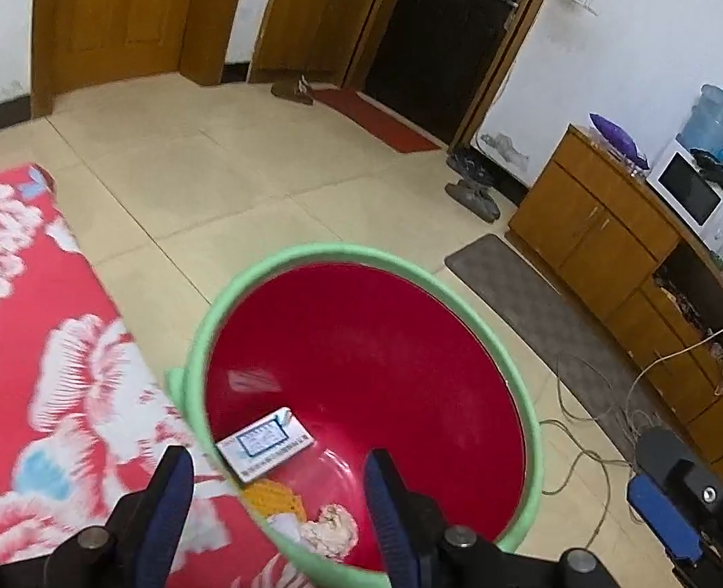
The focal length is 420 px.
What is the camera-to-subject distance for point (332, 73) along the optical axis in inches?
96.35

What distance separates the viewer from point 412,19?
220.8 cm

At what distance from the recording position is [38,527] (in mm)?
110

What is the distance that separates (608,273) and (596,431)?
0.62 metres

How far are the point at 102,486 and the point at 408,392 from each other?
0.959 feet

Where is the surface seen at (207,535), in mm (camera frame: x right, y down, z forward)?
(-60, 97, 141)

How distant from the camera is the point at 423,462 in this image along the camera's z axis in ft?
1.25

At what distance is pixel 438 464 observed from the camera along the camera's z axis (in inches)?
14.15

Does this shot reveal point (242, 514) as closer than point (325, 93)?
Yes

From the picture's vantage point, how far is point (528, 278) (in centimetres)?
160.6

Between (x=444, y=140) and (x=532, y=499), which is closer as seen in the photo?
(x=532, y=499)

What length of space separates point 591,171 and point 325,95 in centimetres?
155.6

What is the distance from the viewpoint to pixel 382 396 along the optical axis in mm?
404

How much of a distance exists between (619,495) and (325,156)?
1635 millimetres

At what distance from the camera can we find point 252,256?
3.576 feet

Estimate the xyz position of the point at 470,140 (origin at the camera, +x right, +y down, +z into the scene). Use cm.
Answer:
(63.0, -85.6, 220.6)

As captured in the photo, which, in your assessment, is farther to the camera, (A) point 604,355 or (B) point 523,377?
(A) point 604,355

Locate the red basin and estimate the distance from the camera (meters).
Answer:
(534, 422), 0.277 meters
